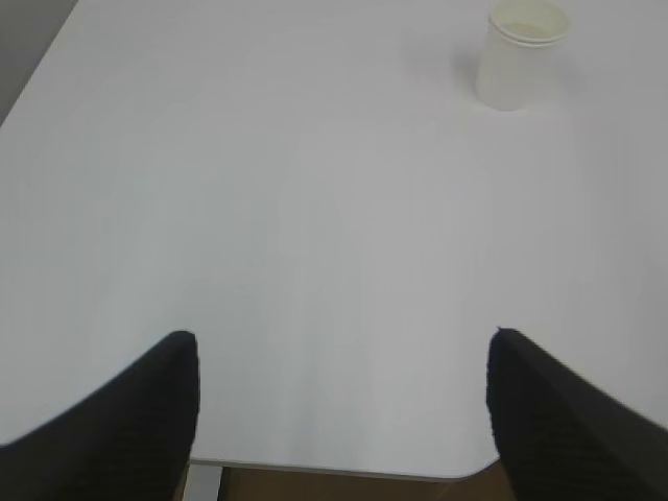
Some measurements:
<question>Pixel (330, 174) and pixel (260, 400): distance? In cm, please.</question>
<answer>20.4</answer>
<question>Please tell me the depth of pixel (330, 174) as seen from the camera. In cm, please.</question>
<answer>45.4</answer>
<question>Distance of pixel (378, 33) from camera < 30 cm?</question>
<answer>no</answer>
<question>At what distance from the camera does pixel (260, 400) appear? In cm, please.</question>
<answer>33.5</answer>
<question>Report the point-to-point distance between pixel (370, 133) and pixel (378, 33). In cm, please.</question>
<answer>15.9</answer>
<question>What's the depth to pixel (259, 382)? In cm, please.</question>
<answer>34.2</answer>
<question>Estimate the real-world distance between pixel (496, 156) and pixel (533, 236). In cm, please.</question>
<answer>9.3</answer>
